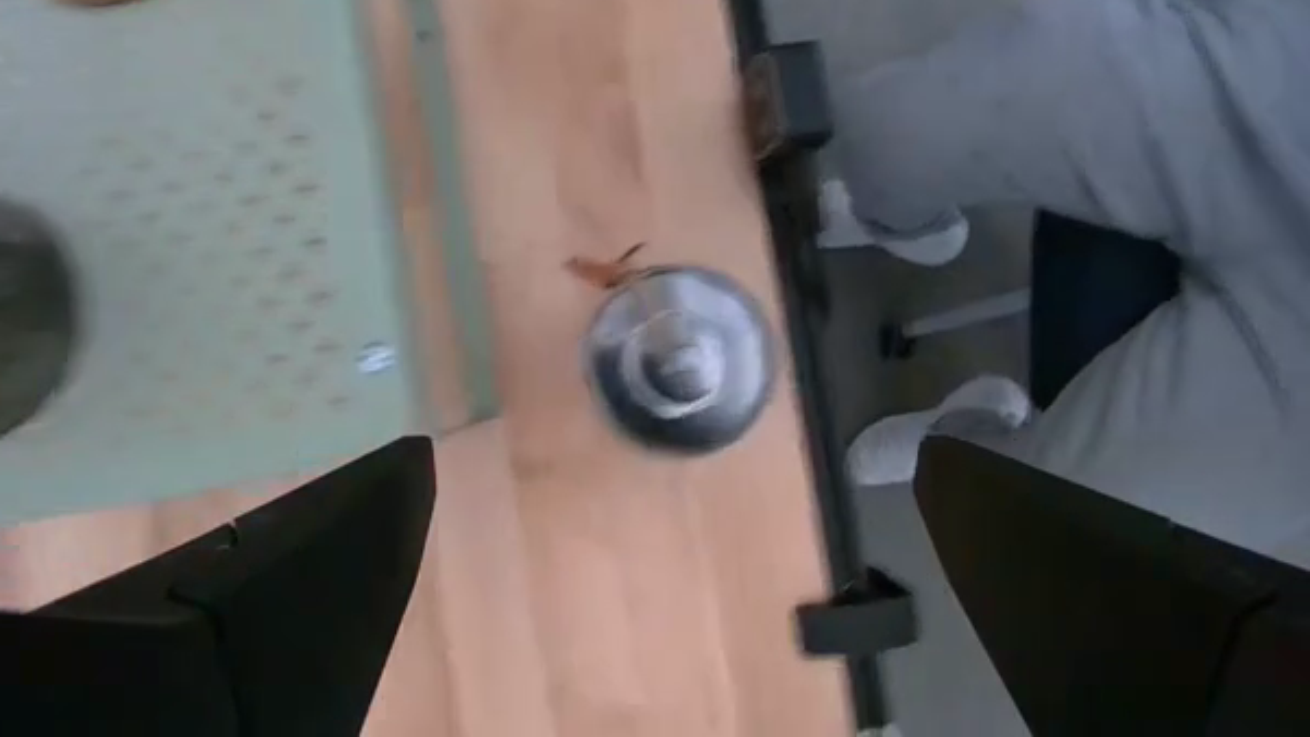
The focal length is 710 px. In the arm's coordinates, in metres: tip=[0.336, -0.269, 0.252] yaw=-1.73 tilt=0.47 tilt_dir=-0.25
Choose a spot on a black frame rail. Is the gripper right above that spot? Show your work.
Black frame rail: at (857, 626)
Where the gripper would land: (619, 447)
Offset right in the picture: about 0.121 m
Offset up in the picture: about -0.090 m
Picture right, in the arm's axes = (cos(yaw), sin(yaw)) = (cos(-1.73), sin(-1.73)) = (-0.159, -0.987)
Picture up, in the arm's axes = (-sin(yaw), cos(yaw)) = (0.987, -0.159)
Move = offset right * picture right + offset up * picture up = 0.121 * (-0.159, -0.987) + (-0.090) * (0.987, -0.159) = (-0.108, -0.105) m
New position = tip + move = (0.336, -0.269) + (-0.108, -0.105) = (0.228, -0.374) m
Distance to move = sqrt((-0.108)^2 + (-0.105)^2) = 0.151 m
Lined up (within 0.02 m)? 0.151 >= 0.02, so no
